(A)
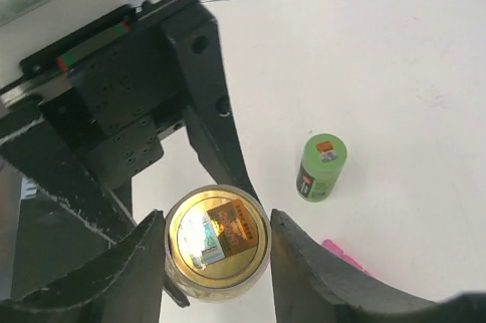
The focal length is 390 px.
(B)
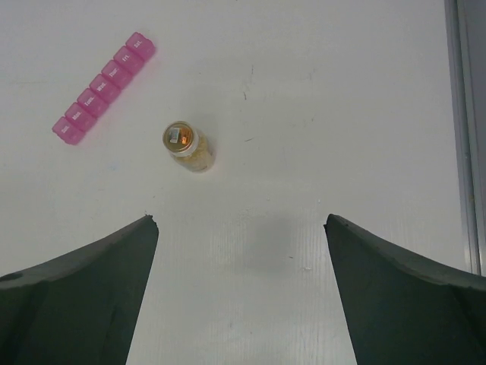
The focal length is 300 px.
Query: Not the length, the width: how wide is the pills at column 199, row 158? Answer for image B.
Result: Around 46 millimeters across.
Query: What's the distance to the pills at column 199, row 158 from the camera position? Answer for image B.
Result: Somewhere near 373 millimeters.
